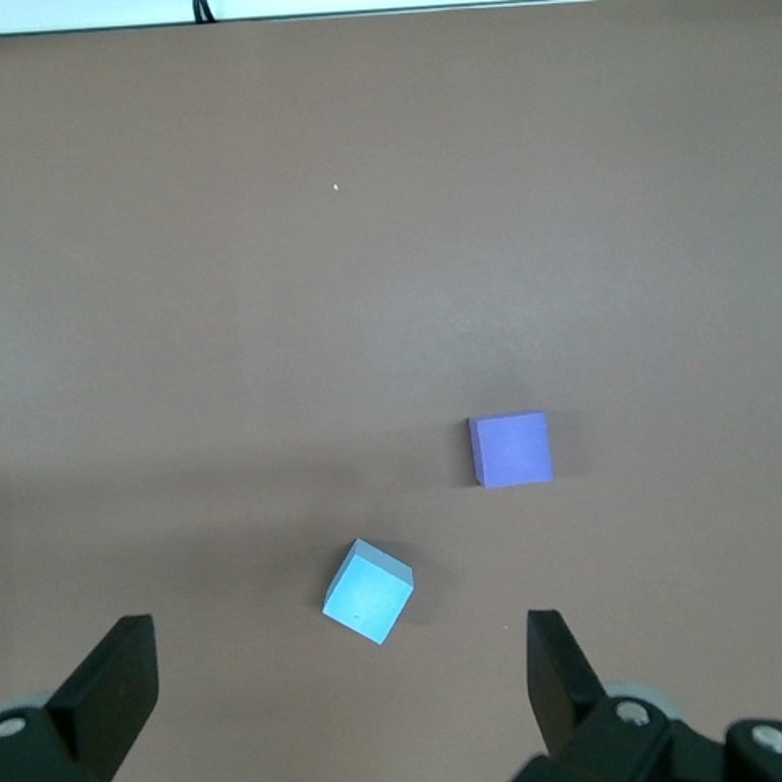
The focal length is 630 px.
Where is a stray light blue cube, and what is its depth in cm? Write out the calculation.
Location: (370, 590)
Edges: (349, 628), (389, 555)
Size in pixels = √((389 - 349)² + (628 - 555)²) = 83 px
Actual size ≈ 7.3 cm
Distance from the camera = focal length × actual size / size in pixels = 630 × 7.3 / 83 = 55.4 cm
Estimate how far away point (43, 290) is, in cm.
60.1
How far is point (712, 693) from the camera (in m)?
0.607
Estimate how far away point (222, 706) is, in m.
0.609
